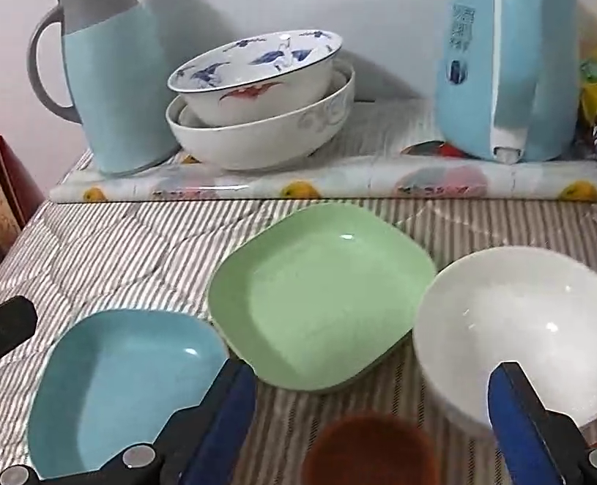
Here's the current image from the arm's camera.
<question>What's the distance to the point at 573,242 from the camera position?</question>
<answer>About 12.2 in.</answer>
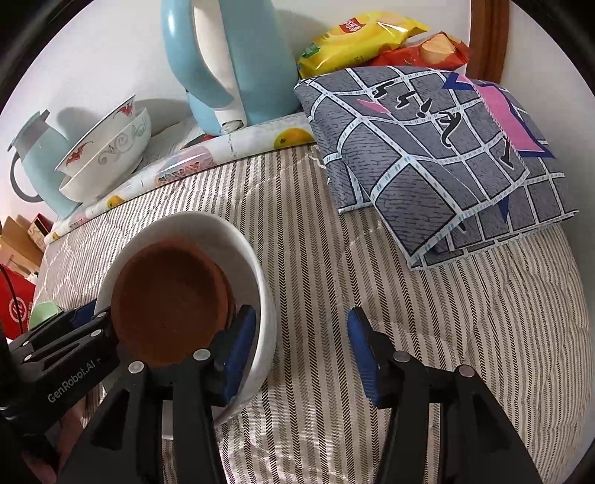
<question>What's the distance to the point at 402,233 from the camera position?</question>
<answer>About 4.4 in.</answer>
